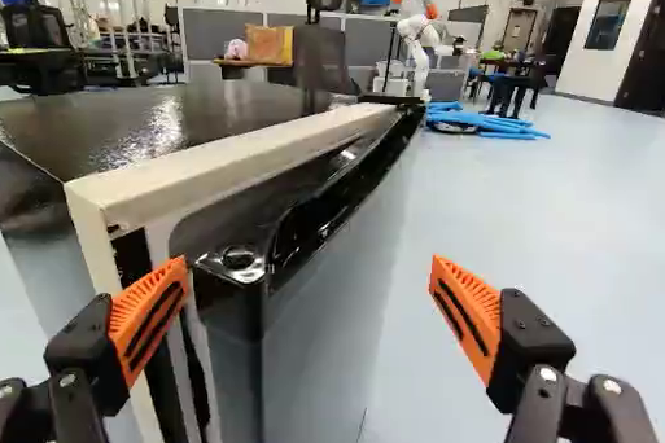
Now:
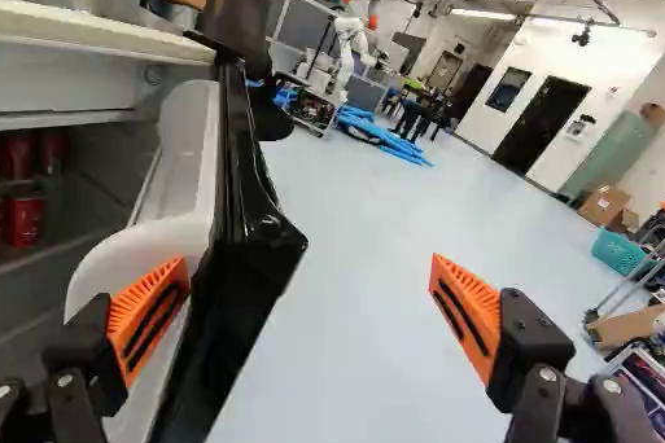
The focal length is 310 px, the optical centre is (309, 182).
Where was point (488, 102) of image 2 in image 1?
[587, 45]
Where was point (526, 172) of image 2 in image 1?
out of view
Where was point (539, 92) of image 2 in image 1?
[650, 14]
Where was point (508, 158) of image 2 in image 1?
[637, 100]
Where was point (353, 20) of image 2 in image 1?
[415, 17]
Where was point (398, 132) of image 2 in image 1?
[494, 112]
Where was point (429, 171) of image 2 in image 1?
[549, 145]
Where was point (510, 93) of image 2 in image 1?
[611, 27]
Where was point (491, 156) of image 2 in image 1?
[614, 103]
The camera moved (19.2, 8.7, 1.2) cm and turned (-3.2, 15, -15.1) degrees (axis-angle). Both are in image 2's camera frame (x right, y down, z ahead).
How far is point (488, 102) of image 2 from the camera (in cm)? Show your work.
In image 1: (587, 45)
Lens distortion: small
Corrected for the turn = (587, 45) rotated by (3.2, -15, 15.1) degrees = (492, 106)
Parallax in x = 492 - 488 = 4 px, too small to triangulate
Estimated depth ≈ 743.2 cm
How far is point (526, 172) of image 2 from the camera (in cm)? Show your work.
In image 1: out of view, so can't triangulate
Estimated depth ≈ 647.4 cm
